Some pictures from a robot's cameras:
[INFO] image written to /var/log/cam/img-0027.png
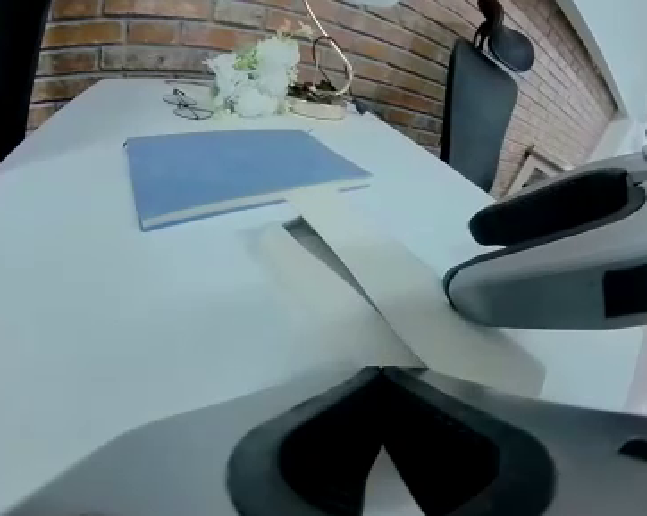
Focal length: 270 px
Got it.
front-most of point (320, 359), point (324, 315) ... point (320, 359)
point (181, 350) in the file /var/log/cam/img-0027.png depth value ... 11.6 cm
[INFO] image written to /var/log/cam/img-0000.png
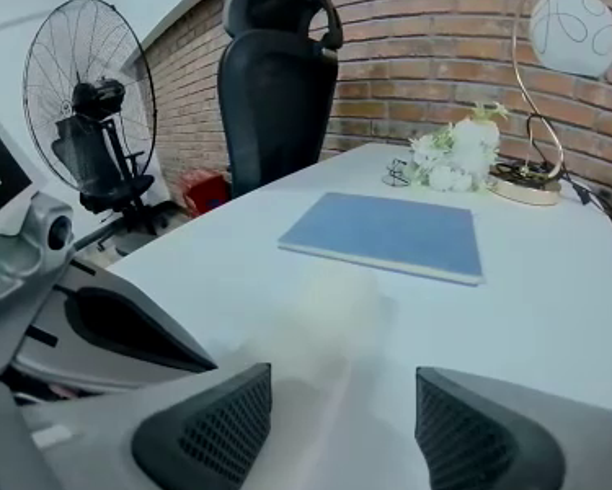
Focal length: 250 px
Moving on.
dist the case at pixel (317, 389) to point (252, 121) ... 37.9 cm
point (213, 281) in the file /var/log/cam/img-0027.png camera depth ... 14.9 cm
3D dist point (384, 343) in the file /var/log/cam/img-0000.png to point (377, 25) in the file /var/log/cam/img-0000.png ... 79.5 cm
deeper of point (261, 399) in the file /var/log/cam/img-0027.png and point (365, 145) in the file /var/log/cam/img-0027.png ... point (365, 145) in the file /var/log/cam/img-0027.png
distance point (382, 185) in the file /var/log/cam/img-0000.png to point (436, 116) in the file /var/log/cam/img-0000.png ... 36.5 cm
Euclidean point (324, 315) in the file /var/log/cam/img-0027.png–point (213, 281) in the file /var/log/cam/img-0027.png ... 6.3 cm
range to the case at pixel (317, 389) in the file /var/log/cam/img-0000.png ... 14.1 cm
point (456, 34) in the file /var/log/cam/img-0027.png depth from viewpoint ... 63.4 cm
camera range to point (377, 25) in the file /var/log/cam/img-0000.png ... 53.7 cm
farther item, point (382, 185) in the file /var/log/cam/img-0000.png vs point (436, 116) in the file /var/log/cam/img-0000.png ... point (436, 116) in the file /var/log/cam/img-0000.png
